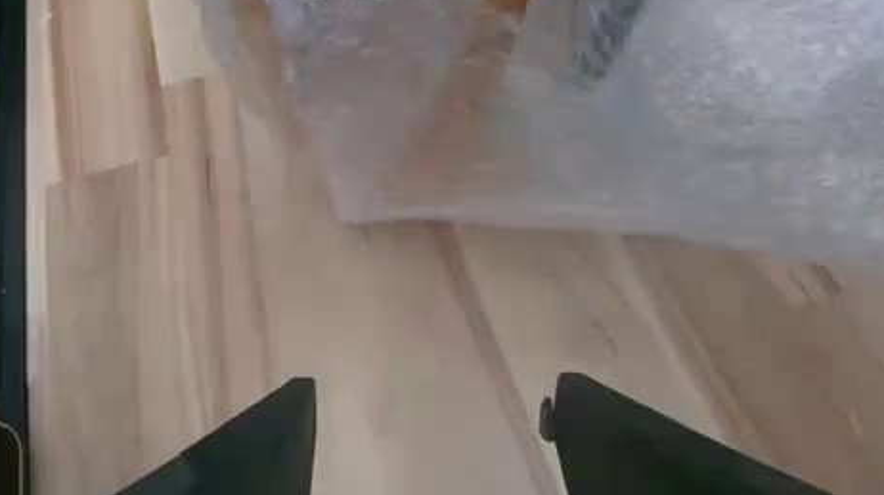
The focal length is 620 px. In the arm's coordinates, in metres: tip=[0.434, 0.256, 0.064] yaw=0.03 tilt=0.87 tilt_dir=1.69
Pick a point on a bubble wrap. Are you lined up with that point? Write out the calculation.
Bubble wrap: at (724, 90)
Spot straight below the gripper: (433, 478)
Gap right in the image ≈ 0.111 m
Gap up in the image ≈ 0.135 m
Image right, in the arm's axes = (cos(yaw), sin(yaw)) = (cos(0.03), sin(0.03)) = (1.000, 0.030)
Image up, in the arm's axes = (-sin(yaw), cos(yaw)) = (-0.030, 1.000)
Move = gap right × image right + gap up × image up = 0.111 × (1.000, 0.030) + 0.135 × (-0.030, 1.000) = (0.107, 0.138) m
New position = tip + move = (0.434, 0.256) + (0.107, 0.138) = (0.541, 0.394) m
Distance to move = √(0.107² + 0.138²) = 0.175 m
Lined up (within 0.02 m)? 0.175 ≥ 0.02, so no
